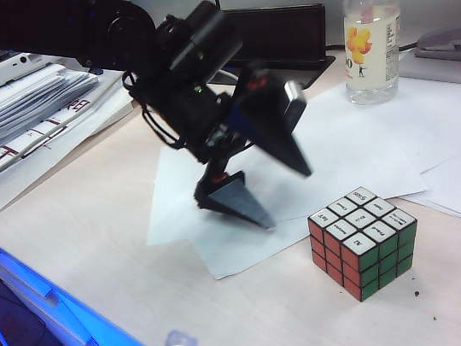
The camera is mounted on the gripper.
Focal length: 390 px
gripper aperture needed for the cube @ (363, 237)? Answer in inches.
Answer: About 3.3 inches
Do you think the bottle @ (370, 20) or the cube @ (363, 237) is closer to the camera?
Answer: The cube
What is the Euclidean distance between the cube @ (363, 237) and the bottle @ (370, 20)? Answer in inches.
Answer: About 12.2 inches
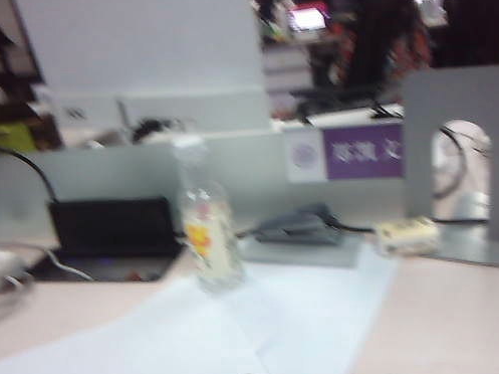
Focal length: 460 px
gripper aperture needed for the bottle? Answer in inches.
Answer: About 2.4 inches
